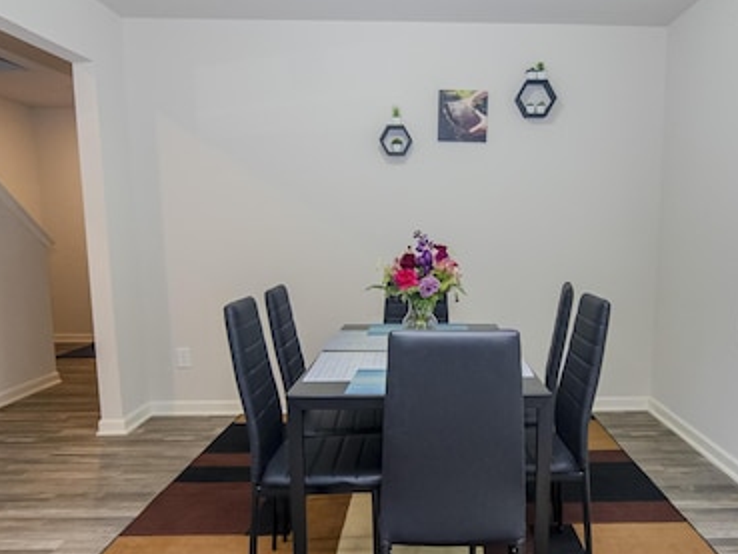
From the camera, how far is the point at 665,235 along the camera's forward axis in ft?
11.8

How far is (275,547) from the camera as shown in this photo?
233 cm

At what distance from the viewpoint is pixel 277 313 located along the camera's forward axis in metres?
2.62

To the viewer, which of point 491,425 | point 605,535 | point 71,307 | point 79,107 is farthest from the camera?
point 71,307

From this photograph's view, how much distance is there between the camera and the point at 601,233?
3.73 metres

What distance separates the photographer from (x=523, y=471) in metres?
1.48

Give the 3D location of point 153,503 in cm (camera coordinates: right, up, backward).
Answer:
(-99, -106, -280)

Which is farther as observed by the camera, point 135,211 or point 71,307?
point 71,307

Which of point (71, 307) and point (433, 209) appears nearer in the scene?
point (433, 209)

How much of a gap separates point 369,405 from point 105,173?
8.94 feet

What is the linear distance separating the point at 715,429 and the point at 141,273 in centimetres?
369

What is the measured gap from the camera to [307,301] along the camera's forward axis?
4.00 m

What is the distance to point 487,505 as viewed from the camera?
1.50m

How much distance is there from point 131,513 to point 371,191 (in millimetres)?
2294

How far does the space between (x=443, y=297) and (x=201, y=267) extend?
77.4 inches

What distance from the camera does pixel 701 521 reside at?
2.26 meters

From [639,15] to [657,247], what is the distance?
4.82ft

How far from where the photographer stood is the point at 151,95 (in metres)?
4.01

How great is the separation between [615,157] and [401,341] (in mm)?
2891

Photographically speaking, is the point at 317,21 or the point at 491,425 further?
the point at 317,21

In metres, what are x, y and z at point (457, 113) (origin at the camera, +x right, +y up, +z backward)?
(0.60, 1.07, -3.75)

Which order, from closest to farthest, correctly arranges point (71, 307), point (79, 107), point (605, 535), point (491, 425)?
point (491, 425)
point (605, 535)
point (79, 107)
point (71, 307)

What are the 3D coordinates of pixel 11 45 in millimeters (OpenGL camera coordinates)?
(-2362, 1548, -4372)
